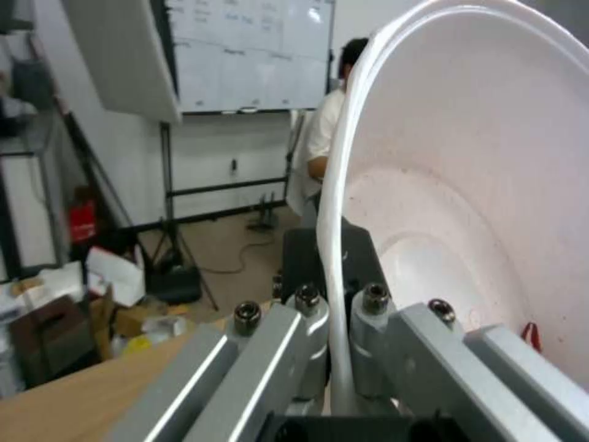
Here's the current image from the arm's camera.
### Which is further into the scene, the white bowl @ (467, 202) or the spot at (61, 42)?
The spot at (61, 42)

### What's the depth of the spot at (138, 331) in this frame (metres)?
1.6 meters

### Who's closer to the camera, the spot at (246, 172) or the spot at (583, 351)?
The spot at (583, 351)

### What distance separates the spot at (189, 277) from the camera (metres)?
2.1 meters

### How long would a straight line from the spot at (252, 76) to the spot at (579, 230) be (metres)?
2.9 meters

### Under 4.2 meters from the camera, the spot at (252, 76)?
Yep

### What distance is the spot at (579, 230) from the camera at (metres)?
0.2 meters

